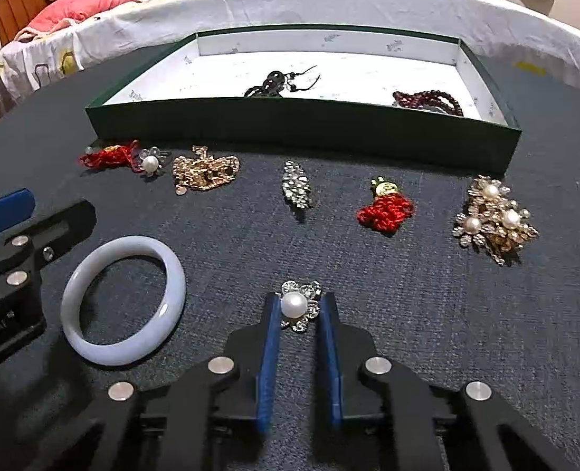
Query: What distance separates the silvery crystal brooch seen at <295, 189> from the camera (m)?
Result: 0.170 metres
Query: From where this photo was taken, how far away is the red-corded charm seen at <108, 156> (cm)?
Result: 21.4 centimetres
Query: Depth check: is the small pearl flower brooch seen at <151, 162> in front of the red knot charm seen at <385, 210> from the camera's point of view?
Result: no
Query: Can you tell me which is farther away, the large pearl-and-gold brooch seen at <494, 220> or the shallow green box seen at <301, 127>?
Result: the shallow green box
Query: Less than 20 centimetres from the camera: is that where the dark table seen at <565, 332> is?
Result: yes
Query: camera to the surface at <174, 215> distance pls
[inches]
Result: 7.0 inches
